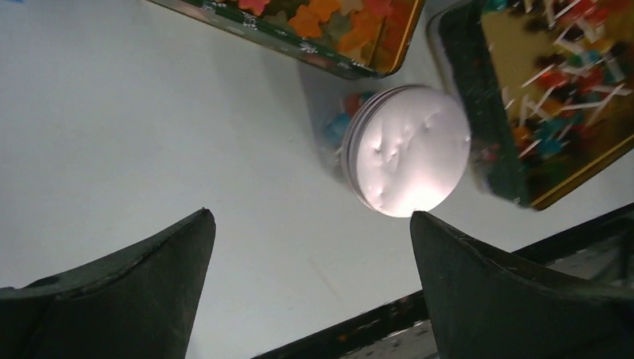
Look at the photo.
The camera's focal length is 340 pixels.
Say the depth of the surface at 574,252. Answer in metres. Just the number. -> 0.378
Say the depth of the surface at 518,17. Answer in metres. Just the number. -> 0.278
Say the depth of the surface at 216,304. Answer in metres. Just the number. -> 0.265
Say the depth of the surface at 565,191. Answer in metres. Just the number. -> 0.278
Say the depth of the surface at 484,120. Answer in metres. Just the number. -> 0.259
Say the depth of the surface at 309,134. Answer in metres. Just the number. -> 0.256
